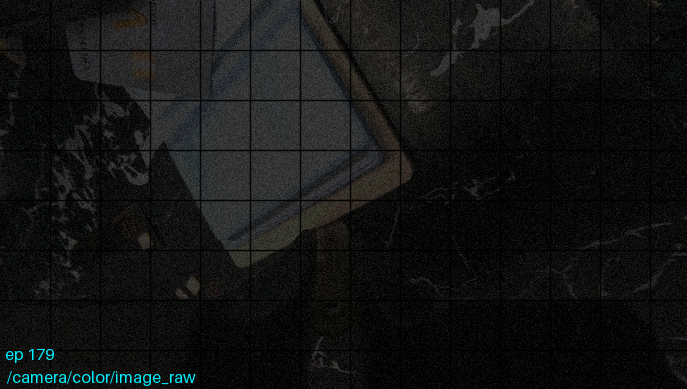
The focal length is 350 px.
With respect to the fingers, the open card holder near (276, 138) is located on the left.
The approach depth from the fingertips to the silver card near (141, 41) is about 2.2 in.
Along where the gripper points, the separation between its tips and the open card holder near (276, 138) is 1.1 in.
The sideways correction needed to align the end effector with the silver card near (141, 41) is 3.0 in left.
